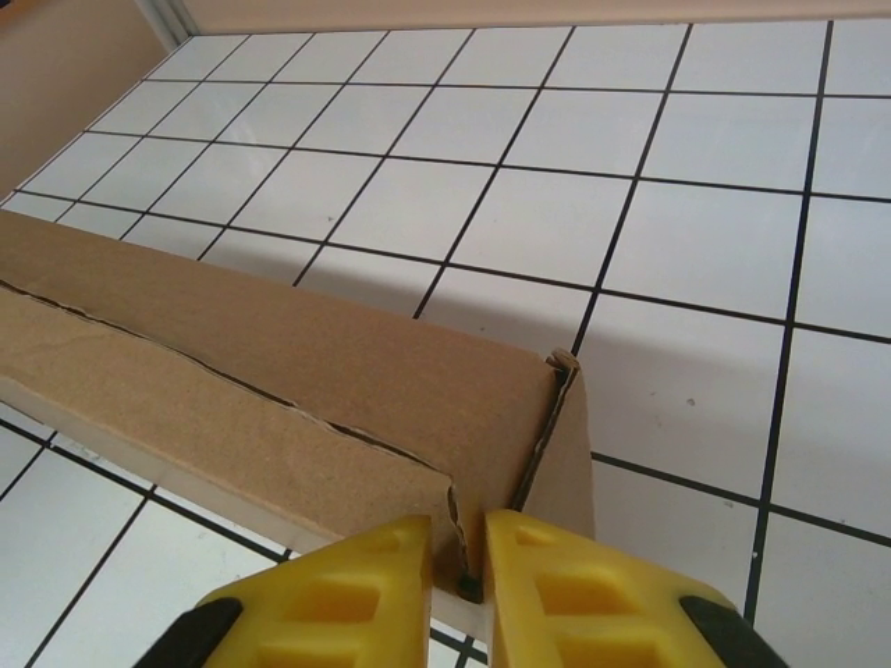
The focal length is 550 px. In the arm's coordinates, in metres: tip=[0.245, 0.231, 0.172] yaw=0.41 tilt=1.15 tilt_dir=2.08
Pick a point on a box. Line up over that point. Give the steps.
Box: at (279, 376)
Where the gripper would land: (459, 545)
Offset right in the picture ≈ -0.041 m
Offset up in the picture ≈ 0.041 m
Picture right, in the arm's axes = (cos(yaw), sin(yaw)) = (cos(0.41), sin(0.41)) = (0.917, 0.399)
Picture up, in the arm's axes = (-sin(yaw), cos(yaw)) = (-0.399, 0.917)
Move = offset right × picture right + offset up × picture up = -0.041 × (0.917, 0.399) + 0.041 × (-0.399, 0.917) = (-0.054, 0.021) m
New position = tip + move = (0.245, 0.231) + (-0.054, 0.021) = (0.191, 0.252) m
Length of the move = √((-0.054)² + 0.021²) = 0.058 m
Already lined up (within 0.02 m)? 0.058 ≥ 0.02, so no
